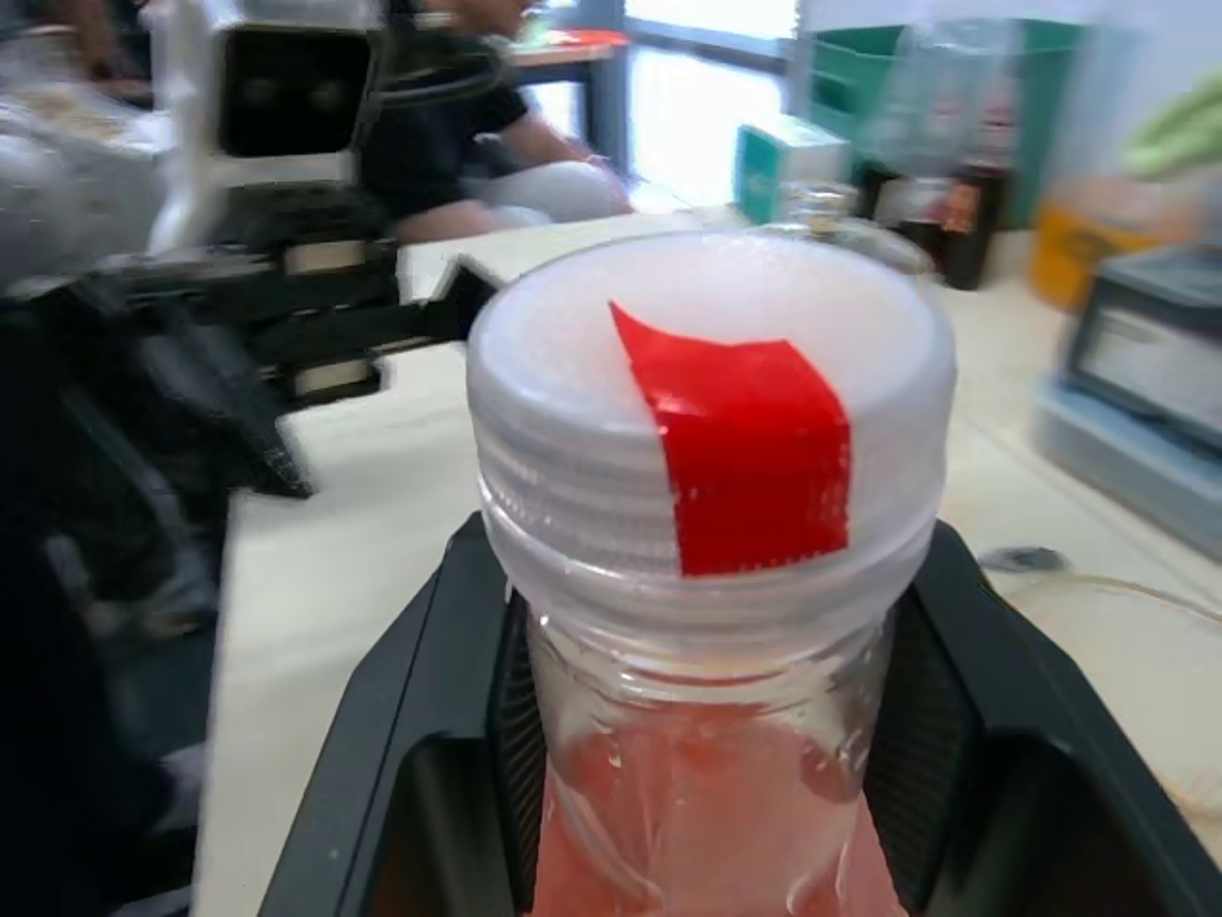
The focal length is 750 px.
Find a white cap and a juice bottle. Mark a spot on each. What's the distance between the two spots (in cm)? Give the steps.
White cap: pixel (575, 478), depth: about 5.5 cm
Juice bottle: pixel (715, 539), depth: about 5.4 cm
Offset across the image: about 1.1 cm
Depth offset = 5.5 - 5.4 = 0.1 cm
Straight-line distance = sqrt(offset across the image^2 + depth offset^2) = sqrt(1.1^2 + 0.1^2) = 1.1 cm
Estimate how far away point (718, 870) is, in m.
0.074
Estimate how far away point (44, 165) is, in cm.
22.0
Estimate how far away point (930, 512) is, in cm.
6.2
